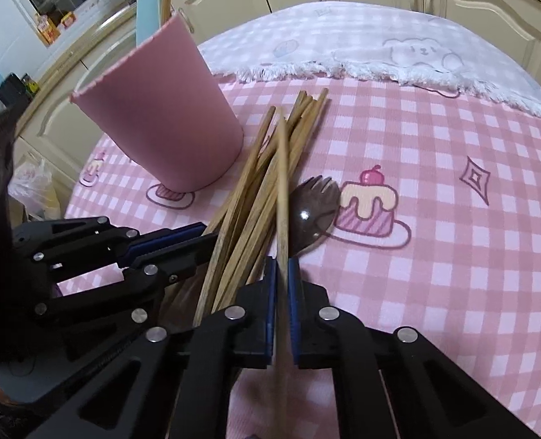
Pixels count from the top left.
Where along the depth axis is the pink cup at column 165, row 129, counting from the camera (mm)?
Approx. 129 millimeters.
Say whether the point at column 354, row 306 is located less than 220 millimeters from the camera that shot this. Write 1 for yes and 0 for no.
1
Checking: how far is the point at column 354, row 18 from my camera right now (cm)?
Approx. 22.3 centimeters.
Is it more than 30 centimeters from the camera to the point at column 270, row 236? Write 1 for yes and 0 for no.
0
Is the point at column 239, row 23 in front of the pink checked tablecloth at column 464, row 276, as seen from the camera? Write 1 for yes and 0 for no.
0
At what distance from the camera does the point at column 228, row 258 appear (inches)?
Approx. 5.6 inches.
